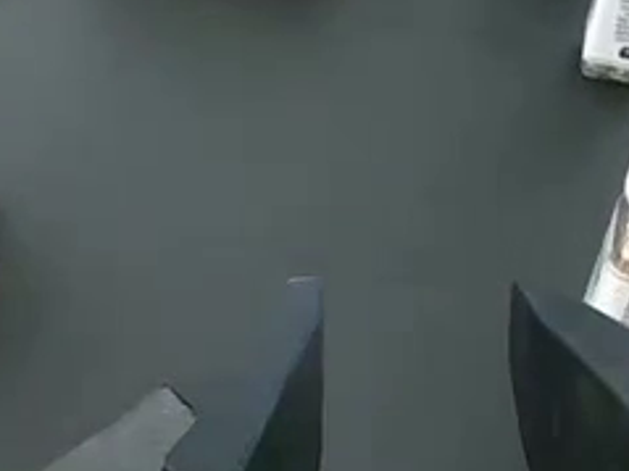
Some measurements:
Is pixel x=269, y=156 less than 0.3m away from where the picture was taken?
No.

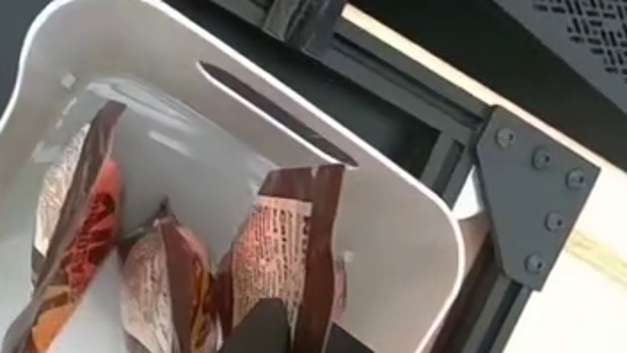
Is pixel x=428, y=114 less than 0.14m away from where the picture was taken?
No.

